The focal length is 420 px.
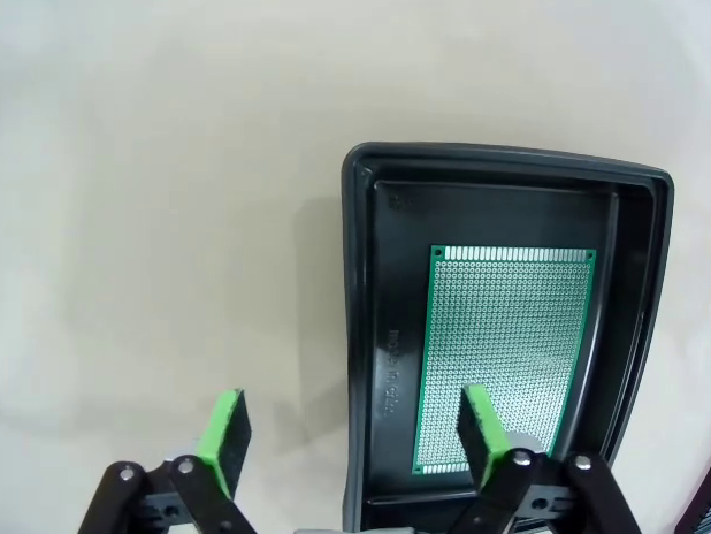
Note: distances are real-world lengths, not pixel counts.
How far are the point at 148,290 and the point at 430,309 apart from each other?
12.5 cm

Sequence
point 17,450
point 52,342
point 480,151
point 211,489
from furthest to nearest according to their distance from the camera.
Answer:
point 17,450, point 52,342, point 480,151, point 211,489

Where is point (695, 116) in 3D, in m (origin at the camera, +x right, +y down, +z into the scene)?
(0.180, -0.080, 0.154)

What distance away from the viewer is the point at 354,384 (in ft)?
0.481

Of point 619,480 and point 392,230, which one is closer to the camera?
point 392,230

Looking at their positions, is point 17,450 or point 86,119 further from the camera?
point 17,450

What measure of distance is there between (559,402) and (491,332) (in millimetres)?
62

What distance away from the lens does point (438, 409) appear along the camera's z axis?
7.38 inches

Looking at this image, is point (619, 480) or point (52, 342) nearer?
point (52, 342)

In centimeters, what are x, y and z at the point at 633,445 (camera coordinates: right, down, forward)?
(17.7, 11.3, 20.3)

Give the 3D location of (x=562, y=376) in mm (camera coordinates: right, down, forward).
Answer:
(104, 55, 186)

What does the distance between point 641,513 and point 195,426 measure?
32.6 cm

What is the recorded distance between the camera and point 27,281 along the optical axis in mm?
167

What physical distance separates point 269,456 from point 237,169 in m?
0.140

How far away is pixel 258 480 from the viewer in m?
0.197

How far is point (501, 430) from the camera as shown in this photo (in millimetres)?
108

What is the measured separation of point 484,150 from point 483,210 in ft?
0.131

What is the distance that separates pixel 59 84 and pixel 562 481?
0.797ft

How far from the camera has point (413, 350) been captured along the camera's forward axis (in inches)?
7.04

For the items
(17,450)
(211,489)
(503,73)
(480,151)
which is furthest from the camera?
(17,450)

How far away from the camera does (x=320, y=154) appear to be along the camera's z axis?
15.8 centimetres

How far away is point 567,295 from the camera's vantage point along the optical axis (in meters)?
0.175

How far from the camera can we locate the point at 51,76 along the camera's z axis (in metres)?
0.143
